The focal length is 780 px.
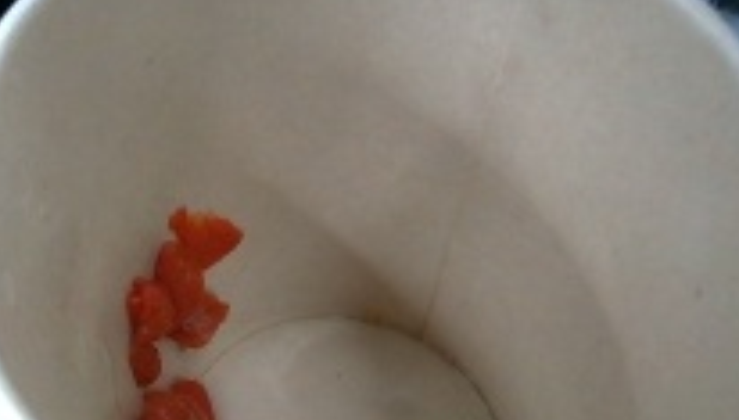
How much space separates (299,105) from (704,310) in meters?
0.072

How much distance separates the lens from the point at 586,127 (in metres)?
0.108

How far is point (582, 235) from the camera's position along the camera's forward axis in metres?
0.118

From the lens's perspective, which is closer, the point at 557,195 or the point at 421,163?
the point at 557,195

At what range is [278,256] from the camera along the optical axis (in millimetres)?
163

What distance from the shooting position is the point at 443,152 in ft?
0.464

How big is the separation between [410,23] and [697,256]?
53 mm

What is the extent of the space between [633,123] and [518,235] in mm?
44

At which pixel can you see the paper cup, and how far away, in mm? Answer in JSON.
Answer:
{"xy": [364, 235], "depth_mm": 165}

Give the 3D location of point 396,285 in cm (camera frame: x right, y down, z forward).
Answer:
(0.5, 1.6, 17.2)

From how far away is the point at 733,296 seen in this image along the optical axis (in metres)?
0.084

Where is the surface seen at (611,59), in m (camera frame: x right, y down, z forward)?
(0.029, -0.018, 0.098)

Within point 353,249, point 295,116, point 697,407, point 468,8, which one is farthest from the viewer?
point 353,249

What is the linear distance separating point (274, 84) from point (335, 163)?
25 millimetres

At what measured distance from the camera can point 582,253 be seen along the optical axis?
120 mm

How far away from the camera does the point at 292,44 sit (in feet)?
0.402

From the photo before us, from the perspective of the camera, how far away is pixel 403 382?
6.77 inches
